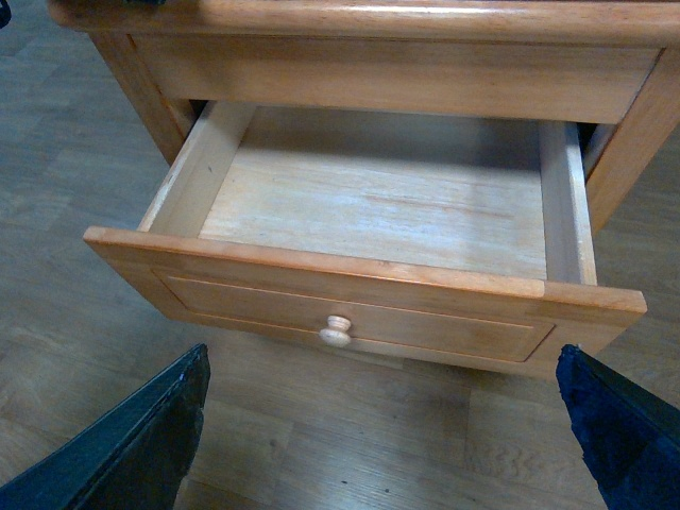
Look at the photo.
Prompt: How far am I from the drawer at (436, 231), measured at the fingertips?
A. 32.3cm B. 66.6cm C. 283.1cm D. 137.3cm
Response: A.

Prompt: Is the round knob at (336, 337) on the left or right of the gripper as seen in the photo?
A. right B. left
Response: B.

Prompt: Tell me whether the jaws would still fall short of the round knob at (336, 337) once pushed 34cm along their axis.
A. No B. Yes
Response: A.

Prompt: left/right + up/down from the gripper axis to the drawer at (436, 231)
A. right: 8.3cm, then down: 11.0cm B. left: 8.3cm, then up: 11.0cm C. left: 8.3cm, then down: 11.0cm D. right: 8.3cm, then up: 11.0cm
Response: A.

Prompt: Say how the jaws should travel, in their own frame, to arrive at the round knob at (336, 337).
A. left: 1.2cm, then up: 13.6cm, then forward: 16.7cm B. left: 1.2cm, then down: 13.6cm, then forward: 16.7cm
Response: B.

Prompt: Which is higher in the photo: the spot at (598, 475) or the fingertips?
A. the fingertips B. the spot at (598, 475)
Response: A.

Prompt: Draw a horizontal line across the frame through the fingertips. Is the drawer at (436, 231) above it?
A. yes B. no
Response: A.

